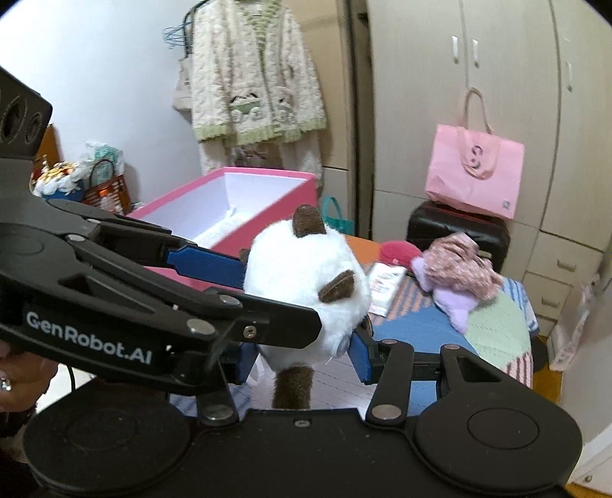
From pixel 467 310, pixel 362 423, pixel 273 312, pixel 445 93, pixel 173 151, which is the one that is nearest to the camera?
pixel 362 423

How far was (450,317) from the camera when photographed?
0.972 ft

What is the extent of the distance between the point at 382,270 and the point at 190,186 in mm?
341

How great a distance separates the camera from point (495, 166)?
683 millimetres

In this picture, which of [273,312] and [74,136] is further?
[74,136]

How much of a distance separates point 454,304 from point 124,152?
57.12 inches

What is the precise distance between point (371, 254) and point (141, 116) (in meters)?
1.329

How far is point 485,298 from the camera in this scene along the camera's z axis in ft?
0.938

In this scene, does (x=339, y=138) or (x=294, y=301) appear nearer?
(x=294, y=301)

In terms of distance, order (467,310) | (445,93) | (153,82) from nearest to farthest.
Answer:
(467,310) → (445,93) → (153,82)

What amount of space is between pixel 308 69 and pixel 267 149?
46.7 centimetres

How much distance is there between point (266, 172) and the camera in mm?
475

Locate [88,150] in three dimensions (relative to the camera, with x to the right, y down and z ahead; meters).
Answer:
(-0.951, -0.523, 0.927)

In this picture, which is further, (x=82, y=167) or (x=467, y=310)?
(x=82, y=167)

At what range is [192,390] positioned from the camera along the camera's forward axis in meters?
0.064

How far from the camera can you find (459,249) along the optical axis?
0.944 feet

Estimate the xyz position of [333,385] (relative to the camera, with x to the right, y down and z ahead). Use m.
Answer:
(0.029, 0.106, 0.244)

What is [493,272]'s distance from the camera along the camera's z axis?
0.923 feet

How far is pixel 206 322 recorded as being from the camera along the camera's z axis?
69 mm

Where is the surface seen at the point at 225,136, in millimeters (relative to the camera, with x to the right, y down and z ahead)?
(-257, -445, 868)

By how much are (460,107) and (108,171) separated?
1.408 m

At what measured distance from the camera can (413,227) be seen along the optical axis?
0.853 meters

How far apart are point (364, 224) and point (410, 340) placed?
0.919 metres
